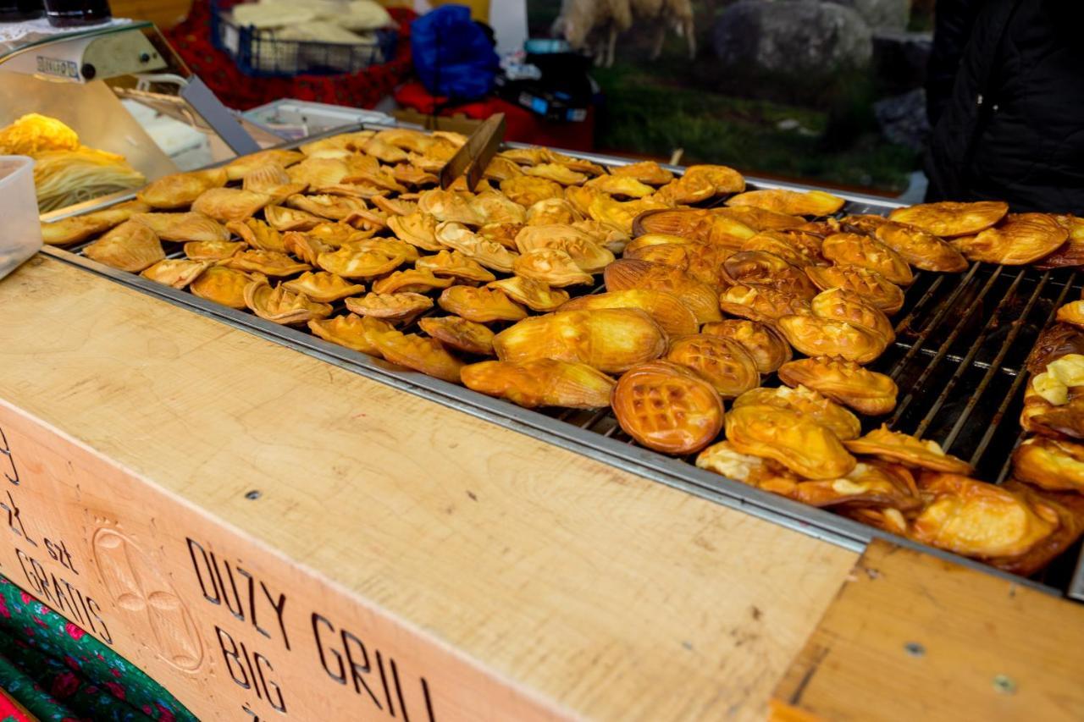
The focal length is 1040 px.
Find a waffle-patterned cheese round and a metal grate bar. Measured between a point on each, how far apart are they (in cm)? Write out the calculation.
Waffle-patterned cheese round: pixel (668, 408), depth ≈ 70.4 cm
Metal grate bar: pixel (995, 366), depth ≈ 77.2 cm
Offset across the image ≈ 25.2 cm
Depth offset = 77.2 - 70.4 = 6.8 cm
Total distance = sqrt(offset across the image^2 + depth offset^2) = sqrt(25.2^2 + 6.8^2) = 26.1 cm
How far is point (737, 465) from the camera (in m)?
0.669
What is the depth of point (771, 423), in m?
0.686
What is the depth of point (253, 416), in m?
0.723
